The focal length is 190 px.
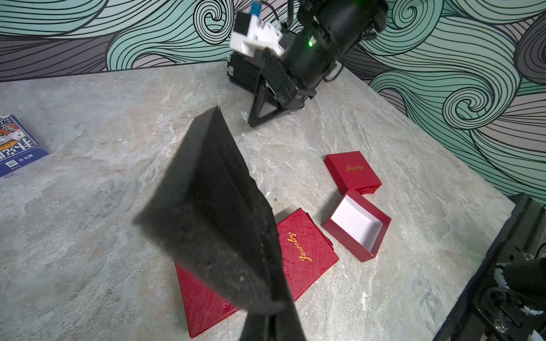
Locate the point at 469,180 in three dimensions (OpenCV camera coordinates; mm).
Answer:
(503, 14, 479)

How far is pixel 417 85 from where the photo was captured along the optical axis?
0.603 m

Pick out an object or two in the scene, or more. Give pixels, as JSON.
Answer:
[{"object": "coarse black foam square", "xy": [218, 218]}]

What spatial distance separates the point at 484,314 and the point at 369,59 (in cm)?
71.0

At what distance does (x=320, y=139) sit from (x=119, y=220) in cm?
40.1

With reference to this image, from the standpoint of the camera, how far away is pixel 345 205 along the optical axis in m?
0.356

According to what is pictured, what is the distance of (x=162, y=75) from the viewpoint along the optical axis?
0.466 m

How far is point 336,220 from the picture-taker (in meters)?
0.335

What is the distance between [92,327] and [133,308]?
0.038 meters

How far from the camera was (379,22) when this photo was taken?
23.5cm

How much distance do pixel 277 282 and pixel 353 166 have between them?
1.200 feet

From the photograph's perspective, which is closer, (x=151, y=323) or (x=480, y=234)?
(x=151, y=323)

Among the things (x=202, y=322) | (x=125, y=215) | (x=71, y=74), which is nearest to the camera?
(x=202, y=322)

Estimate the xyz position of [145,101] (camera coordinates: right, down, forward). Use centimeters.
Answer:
(-26.3, -14.3, 40.6)

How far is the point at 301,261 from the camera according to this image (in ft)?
0.821

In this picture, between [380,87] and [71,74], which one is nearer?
[71,74]

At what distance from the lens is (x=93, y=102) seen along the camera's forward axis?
1.236 ft

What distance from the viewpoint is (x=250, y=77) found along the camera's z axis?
472 mm
